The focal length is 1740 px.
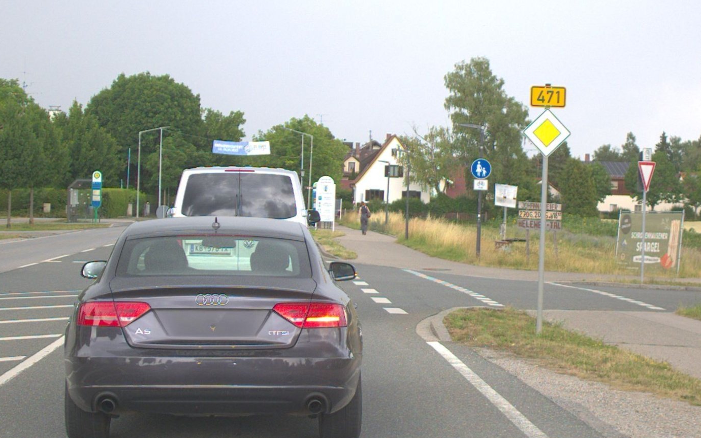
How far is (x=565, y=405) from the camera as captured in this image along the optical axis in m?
13.5

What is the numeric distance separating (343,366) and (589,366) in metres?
7.33

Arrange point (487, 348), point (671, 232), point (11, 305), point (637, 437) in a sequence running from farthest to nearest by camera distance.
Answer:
point (671, 232), point (11, 305), point (487, 348), point (637, 437)

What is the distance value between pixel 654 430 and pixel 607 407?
1288 mm

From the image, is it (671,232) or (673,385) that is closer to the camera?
(673,385)

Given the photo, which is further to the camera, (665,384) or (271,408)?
(665,384)

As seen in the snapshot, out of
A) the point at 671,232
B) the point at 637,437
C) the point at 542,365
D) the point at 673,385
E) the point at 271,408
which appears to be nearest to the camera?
the point at 271,408

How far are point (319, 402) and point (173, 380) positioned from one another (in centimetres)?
82

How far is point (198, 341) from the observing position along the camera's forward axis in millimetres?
9573

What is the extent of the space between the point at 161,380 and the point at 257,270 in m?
0.89

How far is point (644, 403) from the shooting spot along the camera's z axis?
14.1 m

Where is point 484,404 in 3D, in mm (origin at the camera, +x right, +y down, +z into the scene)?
(1010, 1389, 13155)

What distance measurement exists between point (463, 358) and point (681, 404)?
331cm

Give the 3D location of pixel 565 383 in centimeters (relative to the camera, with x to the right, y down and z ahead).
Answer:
(189, 144, 1538)

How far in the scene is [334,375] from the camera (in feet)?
31.7

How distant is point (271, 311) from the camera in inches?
383

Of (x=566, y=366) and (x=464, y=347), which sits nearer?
(x=566, y=366)

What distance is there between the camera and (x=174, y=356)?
9634 mm

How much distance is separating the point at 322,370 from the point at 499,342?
921 cm

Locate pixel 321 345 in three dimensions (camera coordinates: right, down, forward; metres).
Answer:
(-0.16, 0.71, 9.77)

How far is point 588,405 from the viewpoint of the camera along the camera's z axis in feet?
45.0

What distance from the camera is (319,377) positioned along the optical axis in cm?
966

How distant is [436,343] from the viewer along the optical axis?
19045 mm
